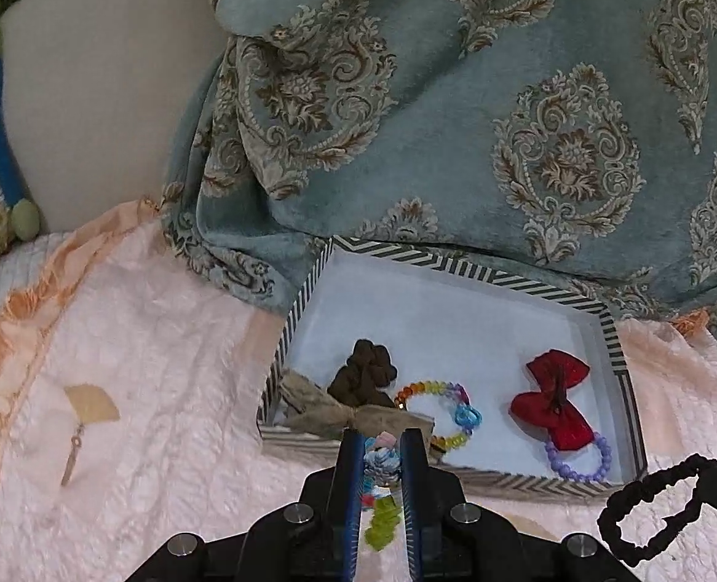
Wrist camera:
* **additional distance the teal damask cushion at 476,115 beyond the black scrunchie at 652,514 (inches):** 6.0
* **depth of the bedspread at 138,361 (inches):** 12.2
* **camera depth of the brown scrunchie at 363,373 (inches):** 11.8
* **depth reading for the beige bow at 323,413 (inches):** 10.1
